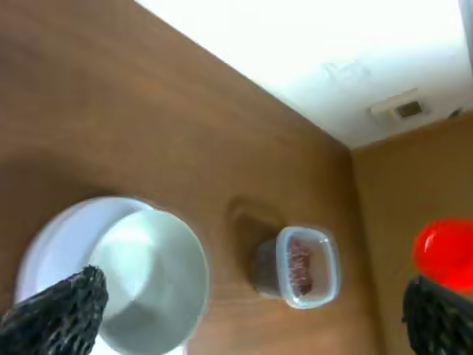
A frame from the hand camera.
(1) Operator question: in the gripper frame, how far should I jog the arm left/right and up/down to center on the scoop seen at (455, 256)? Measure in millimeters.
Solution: Right by 161 millimetres, down by 101 millimetres
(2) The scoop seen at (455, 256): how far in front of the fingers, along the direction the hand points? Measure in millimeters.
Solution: 136 millimetres
